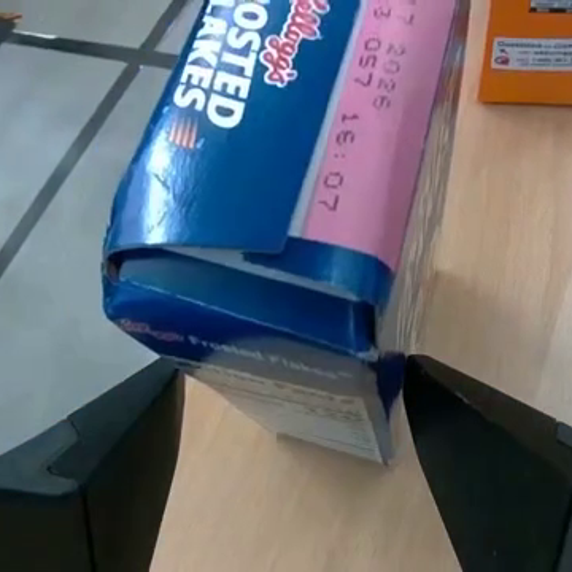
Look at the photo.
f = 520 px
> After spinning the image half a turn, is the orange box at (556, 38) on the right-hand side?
no
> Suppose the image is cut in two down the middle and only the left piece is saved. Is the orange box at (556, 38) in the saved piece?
no
